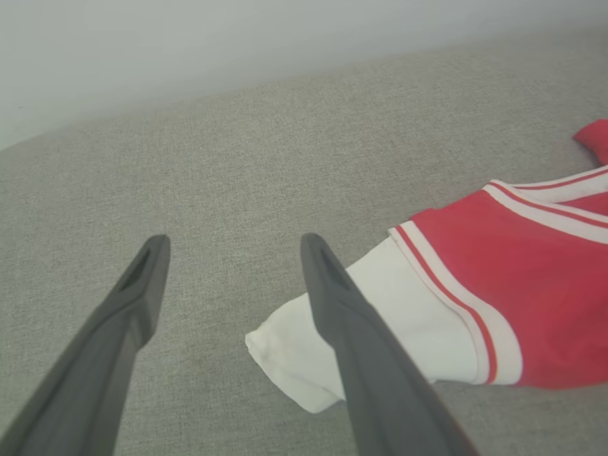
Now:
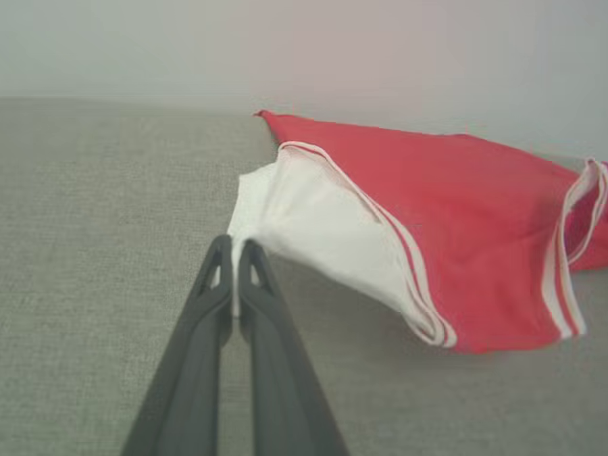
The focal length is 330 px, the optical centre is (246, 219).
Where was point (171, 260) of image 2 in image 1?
[205, 263]
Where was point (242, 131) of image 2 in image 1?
[238, 94]
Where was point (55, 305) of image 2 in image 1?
hidden
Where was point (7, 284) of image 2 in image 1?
[74, 323]
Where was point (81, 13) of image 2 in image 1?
[38, 13]
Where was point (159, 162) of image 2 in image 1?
[166, 159]
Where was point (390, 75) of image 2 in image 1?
out of view
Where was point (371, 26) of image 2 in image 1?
out of view
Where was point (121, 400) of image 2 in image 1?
[198, 402]
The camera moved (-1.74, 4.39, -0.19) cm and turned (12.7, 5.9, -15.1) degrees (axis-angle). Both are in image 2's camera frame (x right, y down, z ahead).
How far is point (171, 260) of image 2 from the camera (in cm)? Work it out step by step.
Match in image 1: (205, 263)
Lens distortion: small
Corrected for the turn = (205, 263) rotated by (-12.7, -5.9, 15.1) degrees = (146, 324)
Disparity in y = 324 - 260 = 64 px
Pixels from centre = 324 - 219 = 105 px
Depth = (focal length * move down - pixels from centre * move ahead) / disparity = (330 * 4.39 - 105 * (-0.19)) / 64 = (1448.7 - (-19.95)) / 64 = 1468.65 / 64 = 22.9 cm
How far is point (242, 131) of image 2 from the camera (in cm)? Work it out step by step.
Match in image 1: (238, 94)
Lens distortion: small
Corrected for the turn = (238, 94) rotated by (-12.7, -5.9, 15.1) degrees = (227, 169)
Disparity in y = 169 - 131 = 38 px
Pixels from centre = 169 - 219 = -50 px
Depth = (focal length * move down - pixels from centre * move ahead) / disparity = (330 * 4.39 - (-50) * (-0.19)) / 38 = (1448.7 - 9.5) / 38 = 1439.2 / 38 = 37.9 cm
